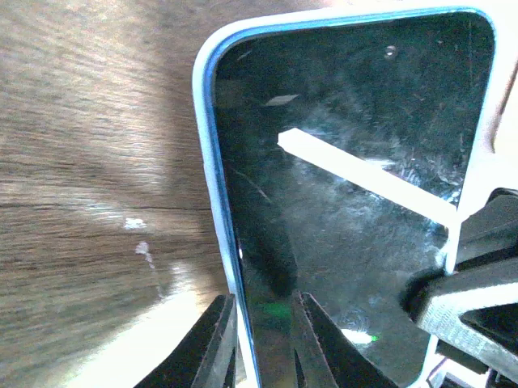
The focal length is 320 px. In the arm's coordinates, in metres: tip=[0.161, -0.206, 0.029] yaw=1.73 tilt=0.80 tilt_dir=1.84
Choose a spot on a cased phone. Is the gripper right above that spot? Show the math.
Cased phone: pixel (332, 234)
Spot straight below the gripper: (251, 303)
Error right in the picture ≈ 0.021 m
Error up in the picture ≈ 0.020 m
Picture right, in the arm's axes = (cos(yaw), sin(yaw)) = (cos(1.73), sin(1.73)) = (-0.159, 0.987)
Picture up, in the arm's axes = (-sin(yaw), cos(yaw)) = (-0.987, -0.159)
Move = error right * picture right + error up * picture up = 0.021 * (-0.159, 0.987) + 0.020 * (-0.987, -0.159) = (-0.023, 0.018) m
Target = tip + move = (0.161, -0.206) + (-0.023, 0.018) = (0.138, -0.188) m
Length of the move = sqrt((-0.023)^2 + 0.018^2) = 0.029 m
Lined up (within 0.02 m)? 0.029 >= 0.02, so no
